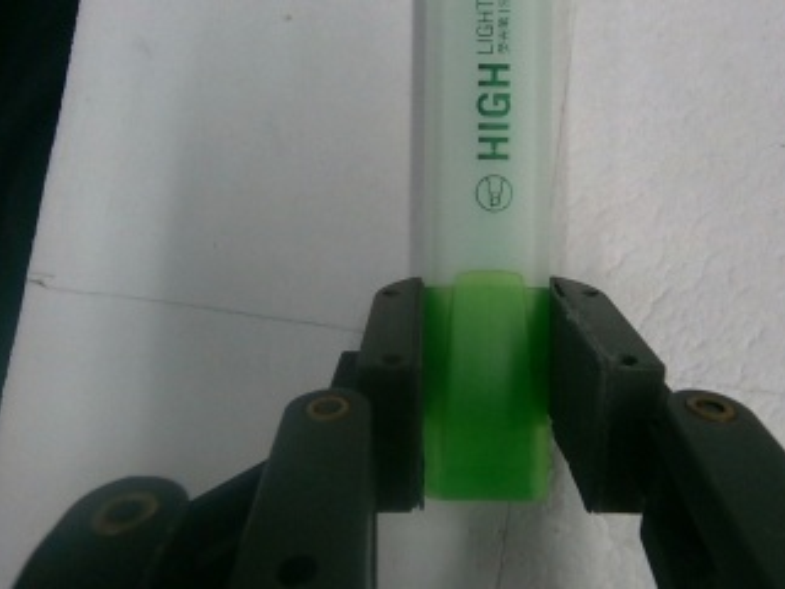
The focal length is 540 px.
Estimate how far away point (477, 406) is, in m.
0.085
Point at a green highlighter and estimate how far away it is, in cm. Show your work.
Location: (486, 153)
Edge pixels: (425, 250), (548, 250)
Span in the image = 548 - 425 = 123 px
Physical span ≈ 2.0 cm
Distance from the camera = focal length · physical span / span in the image = 540 · 2.0 / 123 = 8.8 cm
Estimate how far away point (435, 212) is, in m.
0.088
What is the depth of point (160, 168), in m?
0.115
